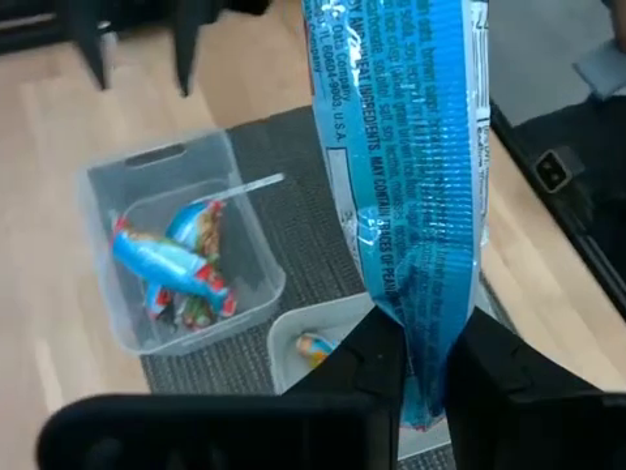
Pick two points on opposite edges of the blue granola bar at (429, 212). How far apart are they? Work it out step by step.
Real size ≈ 2.7 cm
Edge pixels: (338, 215), (485, 211)
Size in the image = sqrt((485 - 338)^2 + (215 - 211)^2) = 147 px
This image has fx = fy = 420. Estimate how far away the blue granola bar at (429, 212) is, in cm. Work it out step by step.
Depth = focal length * real size / size in the image = 420 * 2.7 / 147 = 7.7 cm
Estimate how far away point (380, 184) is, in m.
0.07
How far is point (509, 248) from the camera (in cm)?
51.1
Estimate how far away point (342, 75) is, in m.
0.07
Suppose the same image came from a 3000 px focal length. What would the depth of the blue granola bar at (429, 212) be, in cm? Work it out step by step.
Depth = focal length * real size / size in the image = 3000 * 2.7 / 147 = 55.1 cm
